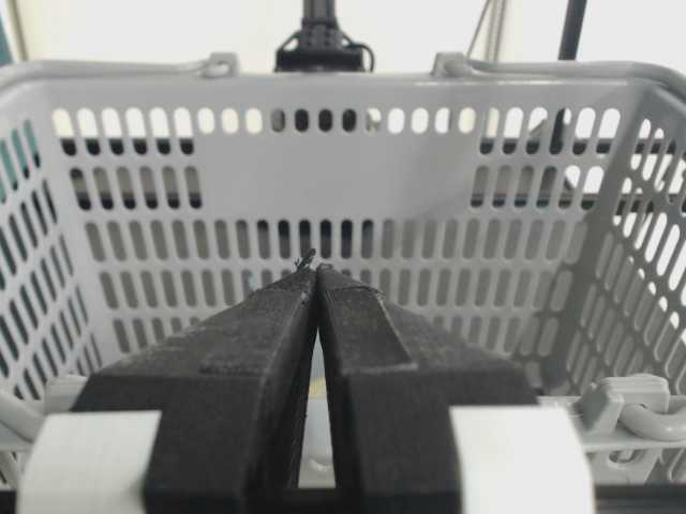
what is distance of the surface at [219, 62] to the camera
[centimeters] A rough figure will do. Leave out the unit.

45

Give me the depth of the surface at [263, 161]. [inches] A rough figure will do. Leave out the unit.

19

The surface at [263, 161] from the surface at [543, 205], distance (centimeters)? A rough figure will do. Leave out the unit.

21

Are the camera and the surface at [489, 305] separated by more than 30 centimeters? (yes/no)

Yes

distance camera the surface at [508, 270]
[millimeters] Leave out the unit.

536

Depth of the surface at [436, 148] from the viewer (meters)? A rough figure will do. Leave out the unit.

0.48

